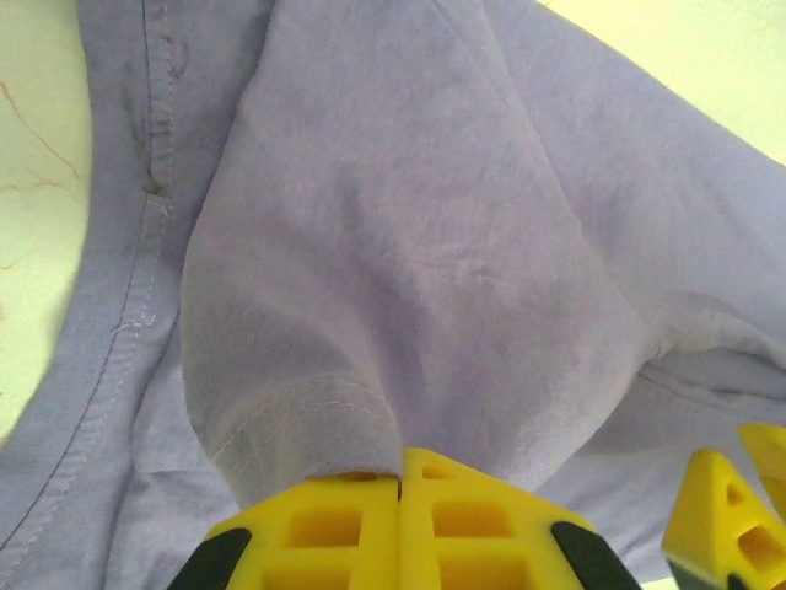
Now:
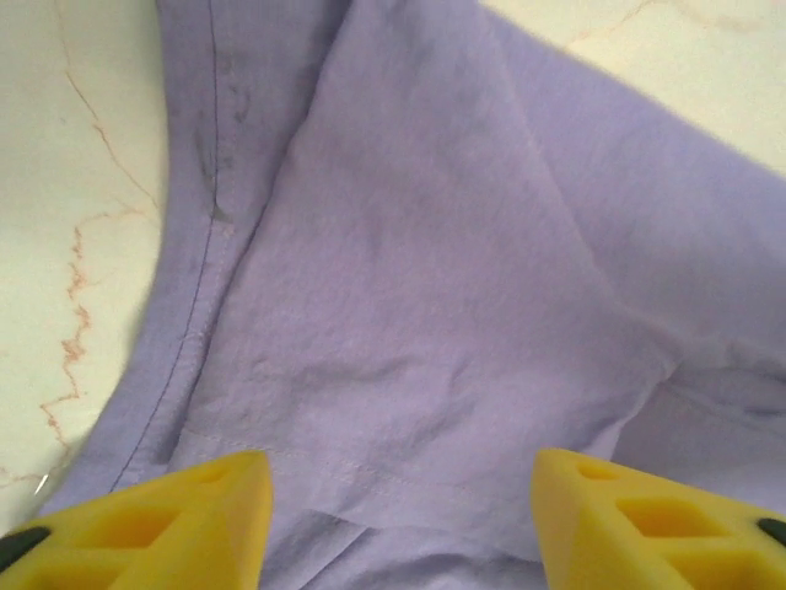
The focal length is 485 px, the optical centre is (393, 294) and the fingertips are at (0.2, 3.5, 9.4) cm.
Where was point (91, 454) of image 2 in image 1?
[9, 461]
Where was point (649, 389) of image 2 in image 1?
[637, 367]
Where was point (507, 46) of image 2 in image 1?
out of view
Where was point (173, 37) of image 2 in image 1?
out of view
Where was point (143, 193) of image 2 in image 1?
[60, 162]
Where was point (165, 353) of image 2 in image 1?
[94, 346]
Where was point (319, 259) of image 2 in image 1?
[288, 233]
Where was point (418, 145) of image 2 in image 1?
[389, 101]
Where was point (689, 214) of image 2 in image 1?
[672, 185]
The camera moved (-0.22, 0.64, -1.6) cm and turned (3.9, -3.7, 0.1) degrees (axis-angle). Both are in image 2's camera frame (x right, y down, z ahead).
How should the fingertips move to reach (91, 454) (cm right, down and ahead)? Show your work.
Match in image 1: (9, 461)
Lens distortion: small
Without the rotation = (9, 461) rotated by (-3.9, 3.7, -0.1) degrees = (49, 491)
Shift in x = 49 - 91 = -42 px
Pixels from centre = 49 - 393 = -344 px
Depth = (focal length × move right - pixels from centre × move ahead) / shift = (485 × (-0.22) - (-344) × (-1.6)) / (-42) = (-106.7 - 550.4) / (-42) = -657.1 / (-42) = 15.6 cm
Right of the camera ≈ -9.9 cm
Down from the camera ≈ 5.2 cm
Offset = (right, down, depth) - fingertips = (-9.9, 5.2, 15.6) - (0.2, 3.5, 9.4) = (-10.1, 1.7, 6.2) cm
Between the fingers? no
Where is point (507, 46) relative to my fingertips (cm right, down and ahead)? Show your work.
Match in image 1: out of view, so can't triangulate
Estimated depth ≈ 20.4 cm
Right of the camera = (x - centre x) × depth / focal length = (507 - 393) × 20.4 / 485 = 4.8 cm
Down from the camera = (y - centre y) × depth / focal length = (46 - 294) × 20.4 / 485 = -10.4 cm
Offset = (right, down, depth) - fingertips = (4.8, -10.4, 20.4) - (0.2, 3.5, 9.4) = (4.6, -13.9, 11.0) cm
Between the fingers? no
